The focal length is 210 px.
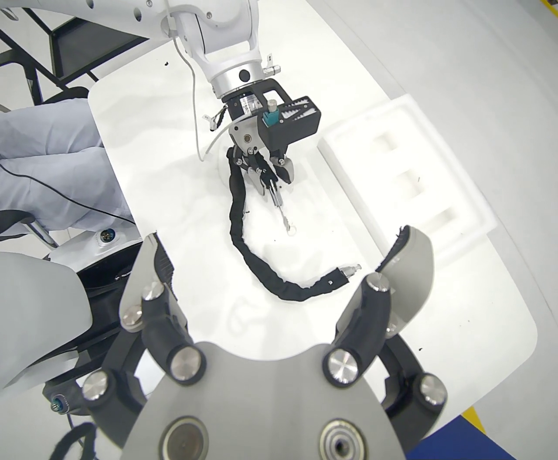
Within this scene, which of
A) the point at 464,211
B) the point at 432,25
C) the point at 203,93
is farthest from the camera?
the point at 432,25

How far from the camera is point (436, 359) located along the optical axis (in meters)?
0.355

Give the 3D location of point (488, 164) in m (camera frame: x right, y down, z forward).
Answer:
(1.168, -0.332, 1.033)

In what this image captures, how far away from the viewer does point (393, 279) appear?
0.079 metres

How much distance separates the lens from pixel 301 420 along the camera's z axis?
1.84 inches

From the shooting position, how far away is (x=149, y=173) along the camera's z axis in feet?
1.423

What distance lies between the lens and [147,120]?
453 mm

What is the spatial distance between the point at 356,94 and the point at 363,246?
0.333 metres

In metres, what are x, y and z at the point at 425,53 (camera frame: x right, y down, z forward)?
(0.949, -1.064, 1.169)

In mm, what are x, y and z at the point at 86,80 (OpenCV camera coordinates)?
(-1147, -897, 1182)

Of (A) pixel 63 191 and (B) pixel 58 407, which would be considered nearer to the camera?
(A) pixel 63 191

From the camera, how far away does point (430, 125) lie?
0.384 metres

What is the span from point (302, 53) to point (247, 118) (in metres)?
0.319

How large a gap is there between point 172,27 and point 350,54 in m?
0.410

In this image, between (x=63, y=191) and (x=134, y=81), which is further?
(x=63, y=191)

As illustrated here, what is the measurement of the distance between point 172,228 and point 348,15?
174.3 centimetres

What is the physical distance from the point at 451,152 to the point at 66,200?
0.896m

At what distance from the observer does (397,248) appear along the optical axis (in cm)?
8.7

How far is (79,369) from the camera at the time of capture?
61.4 centimetres

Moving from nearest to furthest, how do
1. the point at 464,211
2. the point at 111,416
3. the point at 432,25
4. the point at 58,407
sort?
the point at 111,416 → the point at 464,211 → the point at 58,407 → the point at 432,25

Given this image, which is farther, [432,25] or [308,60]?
[432,25]

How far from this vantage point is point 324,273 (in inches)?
15.32

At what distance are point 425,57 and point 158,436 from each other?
1.831m
